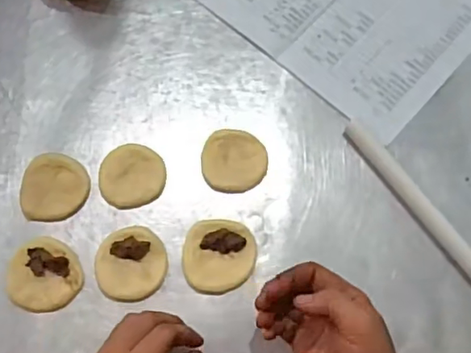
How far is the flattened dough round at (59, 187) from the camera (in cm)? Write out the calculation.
Opposite edges: (20, 187), (90, 187)
Physical size ≈ 7.2 cm
Apparent size = 90 − 20 = 70 px
Focal length ≈ 570 px
Depth = focal length × physical size / apparent size = 570 × 7.2 / 70 = 58.6 cm
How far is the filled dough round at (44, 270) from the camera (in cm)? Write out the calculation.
Opposite edges: (6, 275), (84, 275)
Physical size ≈ 7.7 cm
Apparent size = 84 − 6 = 78 px
Depth = focal length × physical size / apparent size = 570 × 7.7 / 78 = 56.3 cm
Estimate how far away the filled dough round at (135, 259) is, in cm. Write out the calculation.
Opposite edges: (132, 226), (131, 302)
Physical size ≈ 7.5 cm
Apparent size = √((132 − 131)² + (302 − 226)²) = 76 px
Depth = focal length × physical size / apparent size = 570 × 7.5 / 76 = 56.2 cm
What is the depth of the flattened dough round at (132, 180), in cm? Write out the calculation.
Opposite edges: (98, 176), (166, 176)
Physical size ≈ 7.0 cm
Apparent size = 166 − 98 = 68 px
Depth = focal length × physical size / apparent size = 570 × 7.0 / 68 = 58.7 cm
